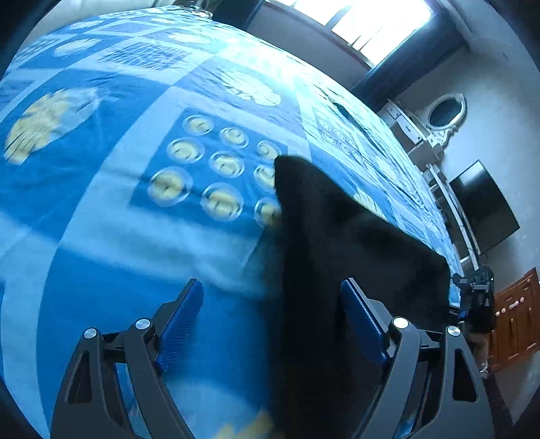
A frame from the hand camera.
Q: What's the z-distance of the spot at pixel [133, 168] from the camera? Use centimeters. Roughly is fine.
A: Roughly 14cm
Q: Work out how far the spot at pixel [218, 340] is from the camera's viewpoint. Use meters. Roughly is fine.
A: Roughly 0.11m
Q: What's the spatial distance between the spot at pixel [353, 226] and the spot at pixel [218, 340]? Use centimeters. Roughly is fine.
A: Roughly 14cm
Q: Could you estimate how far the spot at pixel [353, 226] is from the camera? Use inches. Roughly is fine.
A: Roughly 7in
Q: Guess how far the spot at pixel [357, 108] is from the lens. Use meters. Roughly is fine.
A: Roughly 0.89m
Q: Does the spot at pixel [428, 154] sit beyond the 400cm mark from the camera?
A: No
